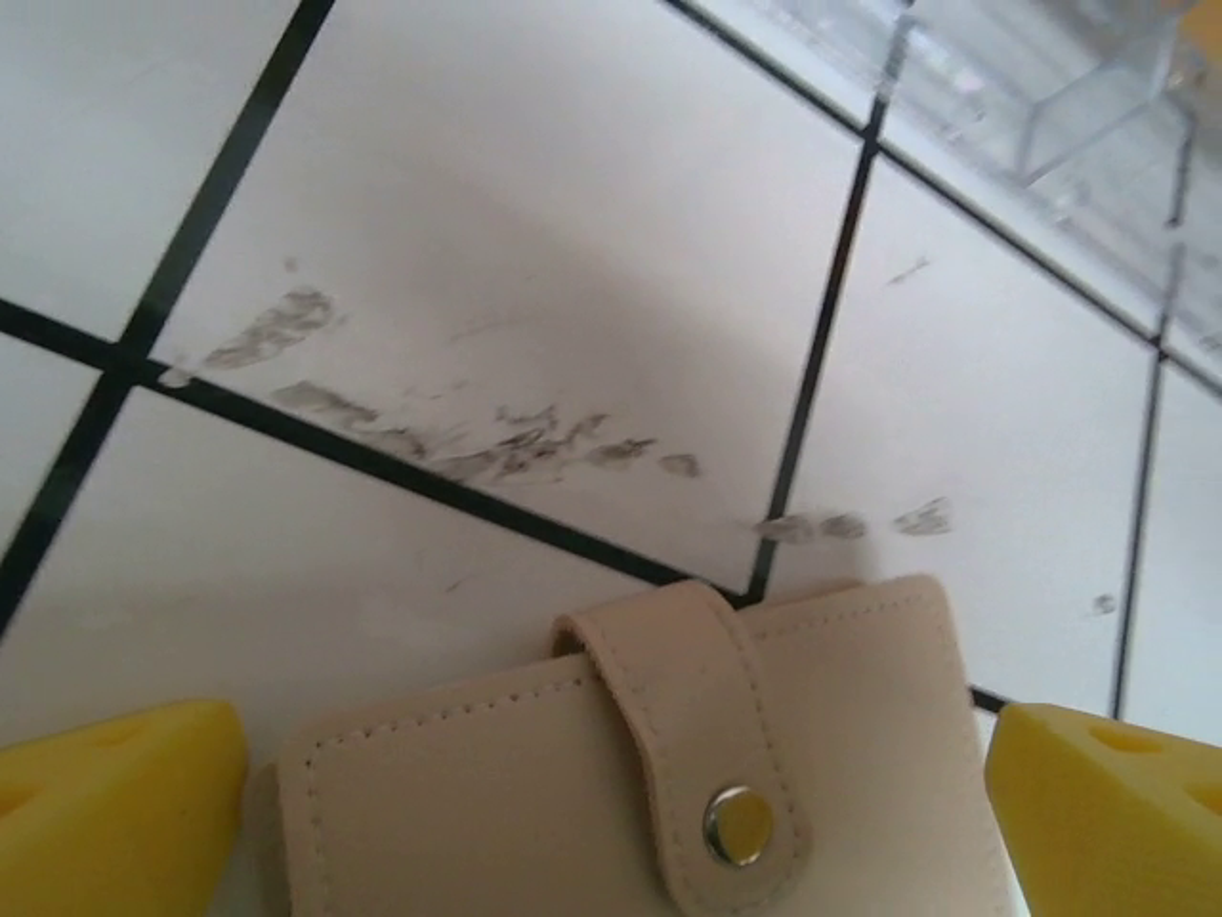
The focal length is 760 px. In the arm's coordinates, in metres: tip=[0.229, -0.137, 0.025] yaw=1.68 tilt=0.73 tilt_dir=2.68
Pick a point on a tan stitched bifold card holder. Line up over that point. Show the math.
Tan stitched bifold card holder: pixel (707, 759)
Spot straight below the gripper: (618, 738)
Error right in the picture ≈ 0.010 m
Error up in the picture ≈ -0.002 m
Picture right, in the arm's axes = (cos(yaw), sin(yaw)) = (cos(1.68), sin(1.68)) = (-0.109, 0.994)
Picture up, in the arm's axes = (-sin(yaw), cos(yaw)) = (-0.994, -0.109)
Move = error right · picture right + error up · picture up = 0.010 · (-0.109, 0.994) + (-0.002) · (-0.994, -0.109) = (0.001, 0.010) m
Target = tip + move = (0.229, -0.137) + (0.001, 0.010) = (0.230, -0.127) m
Distance to move = √(0.001² + 0.010²) = 0.010 m
Already lined up (within 0.02 m)? 0.010 < 0.02, so yes
